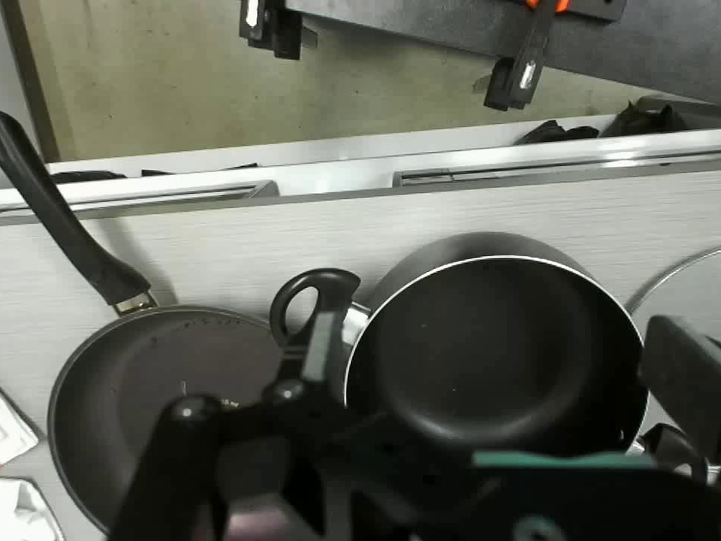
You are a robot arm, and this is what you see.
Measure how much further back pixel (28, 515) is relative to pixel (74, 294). ~104mm
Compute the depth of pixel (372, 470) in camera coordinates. ~86mm
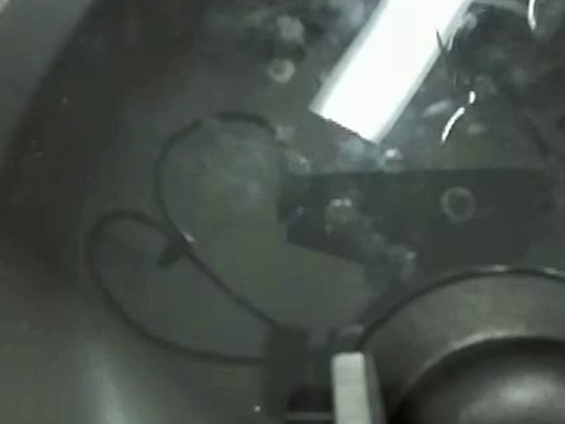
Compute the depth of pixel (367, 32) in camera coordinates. ~199mm
